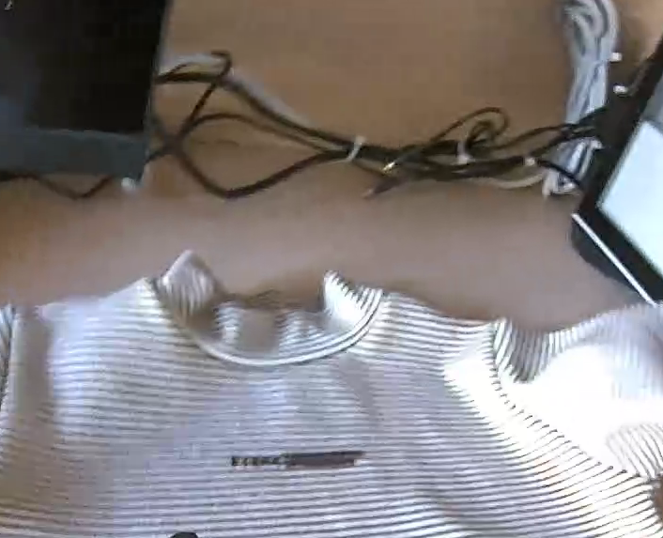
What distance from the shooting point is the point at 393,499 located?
26.9cm

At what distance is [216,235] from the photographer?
41.1 centimetres

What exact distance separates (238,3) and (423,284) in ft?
0.740

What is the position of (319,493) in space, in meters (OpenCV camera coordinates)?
(-0.006, 0.086, 0.260)

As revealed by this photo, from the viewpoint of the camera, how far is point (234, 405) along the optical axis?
0.932 feet

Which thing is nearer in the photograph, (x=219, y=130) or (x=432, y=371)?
(x=432, y=371)

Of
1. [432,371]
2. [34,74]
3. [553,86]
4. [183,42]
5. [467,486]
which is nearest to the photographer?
[34,74]

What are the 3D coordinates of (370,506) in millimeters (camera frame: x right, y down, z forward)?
(14, 92, 262)

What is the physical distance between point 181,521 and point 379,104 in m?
0.364

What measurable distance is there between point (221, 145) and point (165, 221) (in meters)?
0.101

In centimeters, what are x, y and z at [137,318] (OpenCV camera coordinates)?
(-8.4, 1.9, 29.3)

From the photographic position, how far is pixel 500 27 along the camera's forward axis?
1.655 feet

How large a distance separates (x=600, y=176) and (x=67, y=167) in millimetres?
406

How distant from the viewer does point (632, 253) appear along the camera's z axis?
48.0cm

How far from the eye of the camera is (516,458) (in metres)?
0.304

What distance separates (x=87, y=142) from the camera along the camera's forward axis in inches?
10.28

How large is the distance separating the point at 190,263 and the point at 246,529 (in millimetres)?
127

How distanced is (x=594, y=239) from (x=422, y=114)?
0.543 feet

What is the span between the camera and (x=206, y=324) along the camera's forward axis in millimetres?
307

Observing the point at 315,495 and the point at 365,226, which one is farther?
the point at 365,226

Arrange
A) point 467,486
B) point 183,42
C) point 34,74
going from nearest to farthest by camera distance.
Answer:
point 34,74 < point 467,486 < point 183,42

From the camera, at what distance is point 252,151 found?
1.601ft

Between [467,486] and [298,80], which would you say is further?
[298,80]
